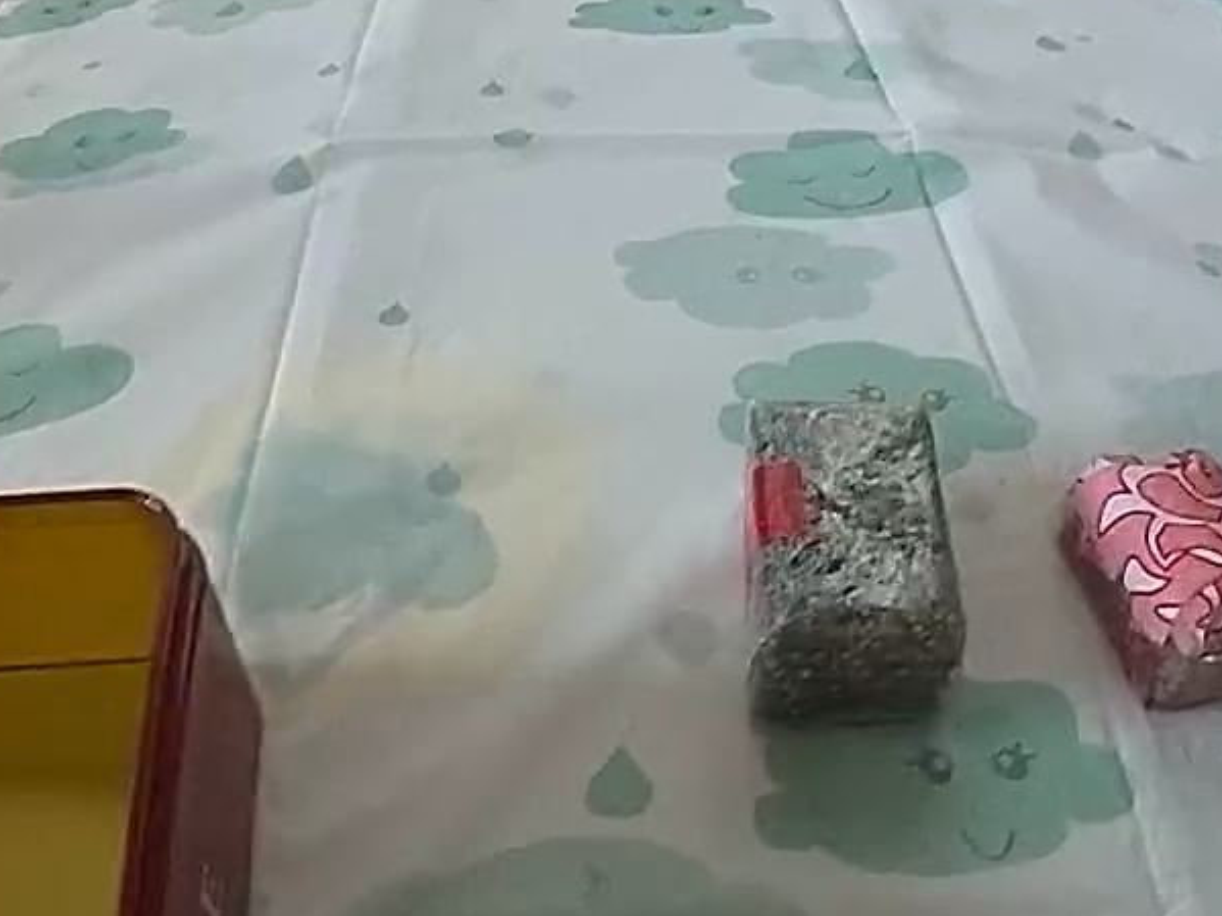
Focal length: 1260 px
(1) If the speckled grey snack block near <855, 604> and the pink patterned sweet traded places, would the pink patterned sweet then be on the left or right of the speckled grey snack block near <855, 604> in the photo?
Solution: left
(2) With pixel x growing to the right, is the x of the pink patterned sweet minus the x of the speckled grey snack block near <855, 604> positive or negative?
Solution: positive
